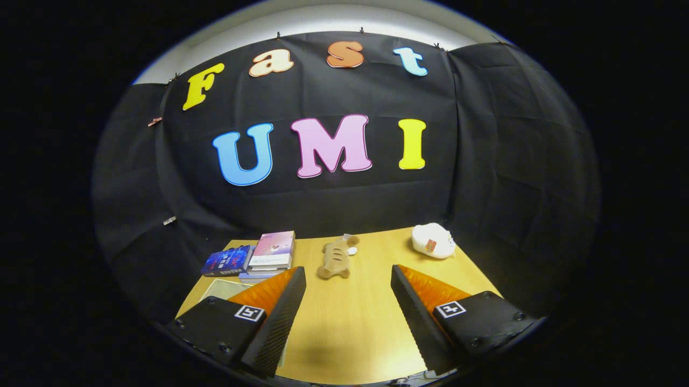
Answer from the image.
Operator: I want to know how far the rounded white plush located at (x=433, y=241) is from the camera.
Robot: Roughly 559 millimeters from the viewpoint.
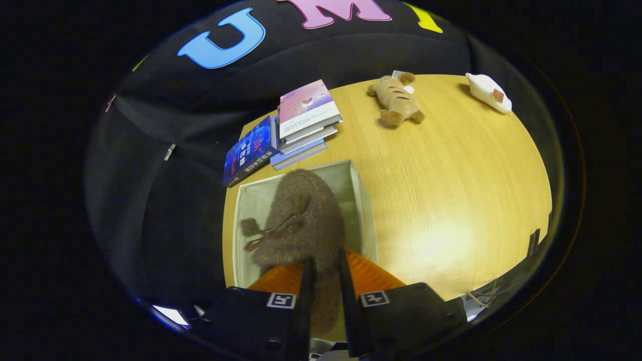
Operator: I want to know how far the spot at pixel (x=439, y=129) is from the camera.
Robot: Roughly 327 millimeters from the viewpoint.
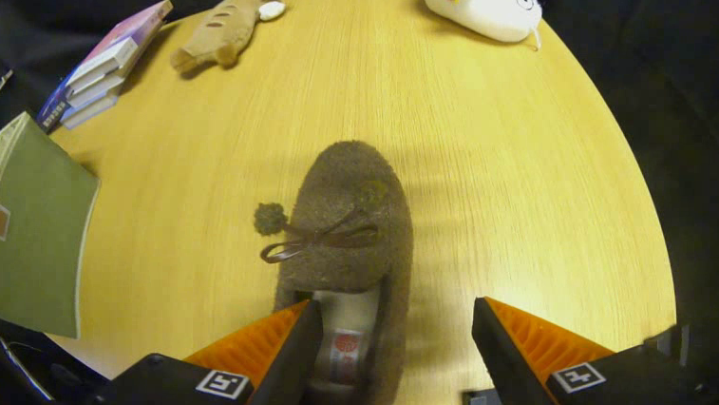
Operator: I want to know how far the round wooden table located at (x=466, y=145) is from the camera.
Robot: Roughly 264 millimeters from the viewpoint.
